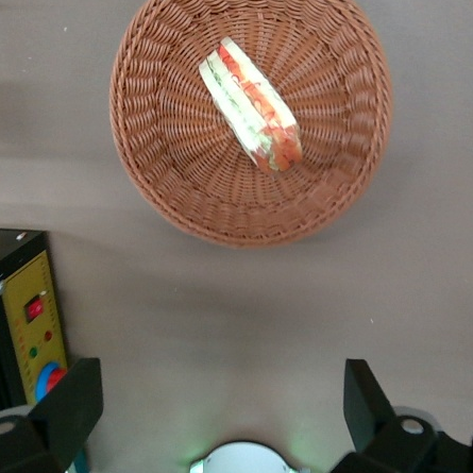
### After turning this image 90 degrees to the left, is the basket at 159,184 in the top or bottom half?
A. bottom
B. top
A

### Which direction, right or left, would a camera pan that heads toward the basket at 159,184?
A. right
B. left
B

